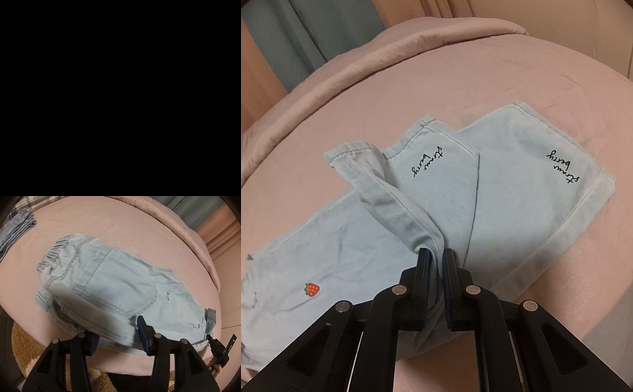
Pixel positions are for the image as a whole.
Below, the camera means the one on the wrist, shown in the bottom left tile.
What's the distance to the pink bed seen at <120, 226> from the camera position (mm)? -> 244 mm
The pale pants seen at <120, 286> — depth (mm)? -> 148 mm
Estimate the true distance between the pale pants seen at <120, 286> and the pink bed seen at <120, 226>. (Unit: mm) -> 232 mm
